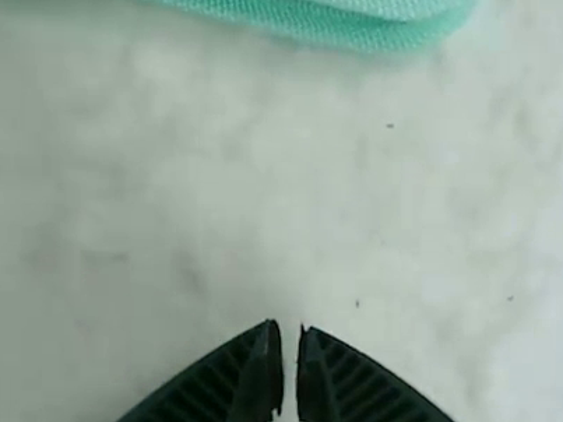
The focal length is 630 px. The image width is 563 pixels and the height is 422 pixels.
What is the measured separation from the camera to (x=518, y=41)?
0.582 feet

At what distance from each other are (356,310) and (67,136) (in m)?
0.084

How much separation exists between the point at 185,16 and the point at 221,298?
0.239 ft

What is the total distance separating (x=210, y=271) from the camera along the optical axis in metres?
0.158

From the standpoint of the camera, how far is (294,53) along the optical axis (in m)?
0.170

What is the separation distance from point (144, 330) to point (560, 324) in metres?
0.110

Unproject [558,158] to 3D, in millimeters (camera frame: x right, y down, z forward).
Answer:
(77, -15, 174)

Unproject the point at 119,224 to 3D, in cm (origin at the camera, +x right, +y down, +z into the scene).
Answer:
(-4.0, 0.3, 15.9)

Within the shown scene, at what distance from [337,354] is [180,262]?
0.053 meters

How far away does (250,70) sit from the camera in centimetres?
16.8

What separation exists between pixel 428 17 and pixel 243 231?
73 mm

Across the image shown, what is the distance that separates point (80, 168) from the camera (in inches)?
6.29

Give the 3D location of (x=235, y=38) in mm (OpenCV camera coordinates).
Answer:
(-12, -45, 168)

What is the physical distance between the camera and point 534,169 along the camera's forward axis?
0.565ft

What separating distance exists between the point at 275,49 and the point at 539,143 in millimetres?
77

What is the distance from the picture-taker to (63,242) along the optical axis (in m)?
0.156

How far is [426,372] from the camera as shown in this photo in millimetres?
161

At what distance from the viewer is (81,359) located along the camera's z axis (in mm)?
151
